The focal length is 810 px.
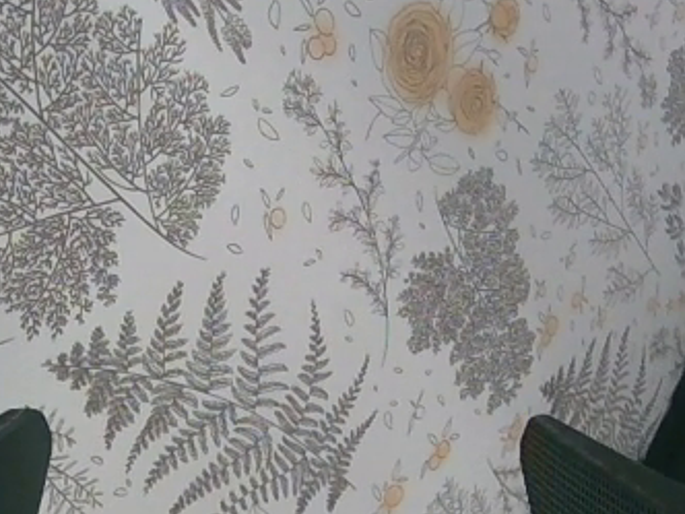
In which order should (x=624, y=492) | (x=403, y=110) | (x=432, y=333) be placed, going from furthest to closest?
1. (x=432, y=333)
2. (x=403, y=110)
3. (x=624, y=492)

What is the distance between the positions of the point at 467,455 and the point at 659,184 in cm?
20.3

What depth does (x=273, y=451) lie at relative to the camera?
1.044ft

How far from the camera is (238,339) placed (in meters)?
0.30

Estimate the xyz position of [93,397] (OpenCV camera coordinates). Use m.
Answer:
(-0.082, 0.046, 0.259)

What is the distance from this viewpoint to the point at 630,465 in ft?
0.38

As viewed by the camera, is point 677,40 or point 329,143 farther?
point 677,40

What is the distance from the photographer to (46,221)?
0.784 ft

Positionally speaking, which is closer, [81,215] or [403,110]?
[81,215]

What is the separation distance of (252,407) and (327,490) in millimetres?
63

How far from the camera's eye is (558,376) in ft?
1.49

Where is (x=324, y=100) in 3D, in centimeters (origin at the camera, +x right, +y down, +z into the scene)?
(-0.7, -5.7, 30.5)

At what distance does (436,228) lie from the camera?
0.36 meters

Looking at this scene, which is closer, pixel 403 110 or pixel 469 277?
pixel 403 110

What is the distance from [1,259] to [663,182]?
0.39 meters

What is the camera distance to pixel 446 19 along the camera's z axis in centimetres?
34.2

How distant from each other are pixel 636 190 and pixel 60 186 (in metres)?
0.34

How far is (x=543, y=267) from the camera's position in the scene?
423 millimetres

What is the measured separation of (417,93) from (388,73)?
1.9 centimetres

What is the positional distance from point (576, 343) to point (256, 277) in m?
0.23

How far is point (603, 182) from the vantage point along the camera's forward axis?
1.466 feet

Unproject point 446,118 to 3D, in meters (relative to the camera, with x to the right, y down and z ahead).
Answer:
(0.043, -0.058, 0.353)

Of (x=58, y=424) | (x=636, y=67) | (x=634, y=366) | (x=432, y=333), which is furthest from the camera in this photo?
(x=634, y=366)
